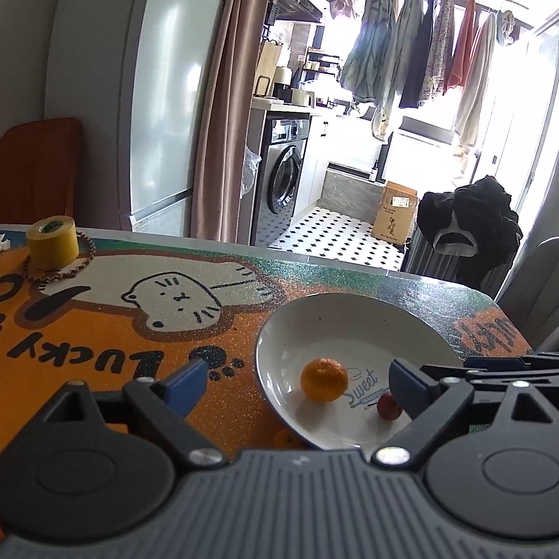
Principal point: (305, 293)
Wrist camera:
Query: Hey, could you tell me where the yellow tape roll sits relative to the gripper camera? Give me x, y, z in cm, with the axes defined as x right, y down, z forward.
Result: (-32.7, -6.5, 32.7)
